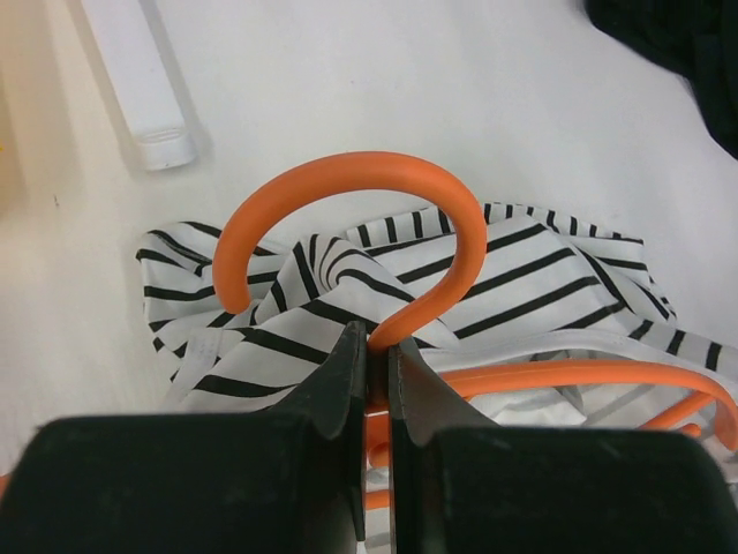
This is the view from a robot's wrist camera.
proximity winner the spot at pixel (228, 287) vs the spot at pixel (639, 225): the spot at pixel (228, 287)
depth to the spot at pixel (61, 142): 24.2 centimetres
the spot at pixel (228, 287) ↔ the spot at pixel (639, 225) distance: 35.2 centimetres
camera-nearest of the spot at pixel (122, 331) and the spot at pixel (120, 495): the spot at pixel (120, 495)
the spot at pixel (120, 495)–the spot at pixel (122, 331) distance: 23.6 centimetres
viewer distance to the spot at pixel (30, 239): 23.0 centimetres
